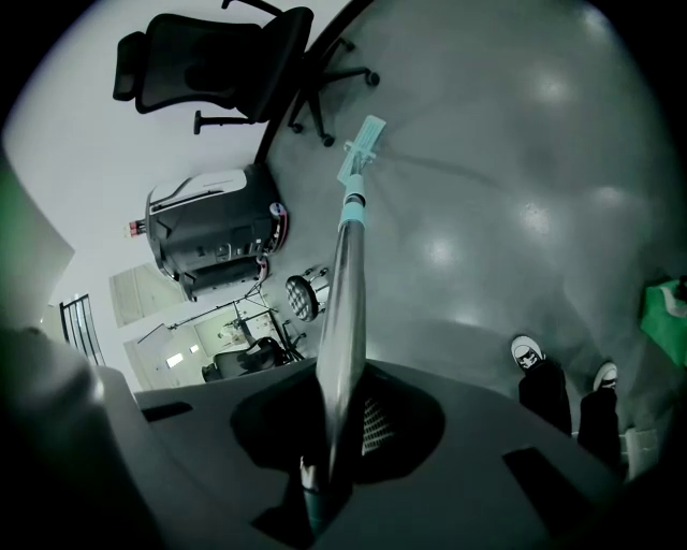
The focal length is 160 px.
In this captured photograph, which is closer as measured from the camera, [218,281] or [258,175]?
[258,175]

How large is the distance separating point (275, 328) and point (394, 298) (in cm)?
230.9

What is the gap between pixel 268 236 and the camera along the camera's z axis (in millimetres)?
1254

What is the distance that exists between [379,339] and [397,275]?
45.8 cm

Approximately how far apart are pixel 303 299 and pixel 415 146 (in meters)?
1.002

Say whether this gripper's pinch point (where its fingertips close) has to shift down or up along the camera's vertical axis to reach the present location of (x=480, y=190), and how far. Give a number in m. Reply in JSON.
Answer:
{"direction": "up", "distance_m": 0.344}

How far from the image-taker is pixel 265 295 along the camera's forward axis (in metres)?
2.384

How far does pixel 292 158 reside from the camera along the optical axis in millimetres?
1007

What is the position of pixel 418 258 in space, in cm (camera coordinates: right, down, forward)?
(31.7, -7.6, 65.5)

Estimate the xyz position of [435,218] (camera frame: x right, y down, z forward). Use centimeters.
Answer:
(35.2, -22.1, 55.7)

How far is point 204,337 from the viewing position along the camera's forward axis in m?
5.233

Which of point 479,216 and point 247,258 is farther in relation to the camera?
point 247,258

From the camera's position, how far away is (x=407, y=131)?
1.641 feet

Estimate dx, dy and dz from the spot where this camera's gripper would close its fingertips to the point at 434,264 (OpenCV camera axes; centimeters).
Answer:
(37.8, -9.9, 50.8)

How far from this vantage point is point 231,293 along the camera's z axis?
6.282ft

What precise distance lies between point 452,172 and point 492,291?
460mm

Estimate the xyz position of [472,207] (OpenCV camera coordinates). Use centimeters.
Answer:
(45.0, -23.8, 45.4)

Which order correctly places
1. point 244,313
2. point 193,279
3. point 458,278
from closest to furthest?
point 458,278 < point 193,279 < point 244,313

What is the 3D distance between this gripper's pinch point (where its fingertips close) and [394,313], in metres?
0.782

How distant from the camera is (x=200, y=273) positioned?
4.772 ft

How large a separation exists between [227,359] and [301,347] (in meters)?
0.926

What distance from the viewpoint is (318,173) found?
35.10 inches

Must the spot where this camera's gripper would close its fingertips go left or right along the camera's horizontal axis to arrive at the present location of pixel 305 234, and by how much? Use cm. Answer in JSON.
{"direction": "left", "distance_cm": 27.7}

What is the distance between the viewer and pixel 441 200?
1.706 ft

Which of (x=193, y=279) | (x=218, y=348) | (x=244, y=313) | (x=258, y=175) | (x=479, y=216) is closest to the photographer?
(x=479, y=216)

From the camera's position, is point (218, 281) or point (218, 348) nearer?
point (218, 281)

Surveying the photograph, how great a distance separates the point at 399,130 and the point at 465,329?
2.890ft
